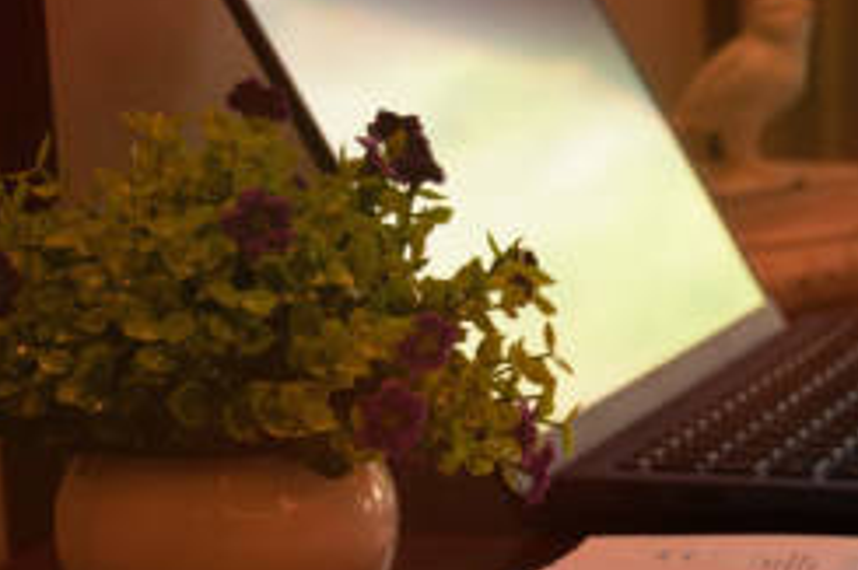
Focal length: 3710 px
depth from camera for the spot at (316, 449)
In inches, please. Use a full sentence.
The z-distance from the camera to the spot at (316, 449) is 37.0in.

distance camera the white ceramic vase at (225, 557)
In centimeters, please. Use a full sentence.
The white ceramic vase at (225, 557) has a depth from the camera of 94.0cm.

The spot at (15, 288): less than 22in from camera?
no

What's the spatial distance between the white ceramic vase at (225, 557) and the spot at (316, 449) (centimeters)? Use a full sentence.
A straight line from the white ceramic vase at (225, 557) to the spot at (316, 449) would be 3.6cm long.

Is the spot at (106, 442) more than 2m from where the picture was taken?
no

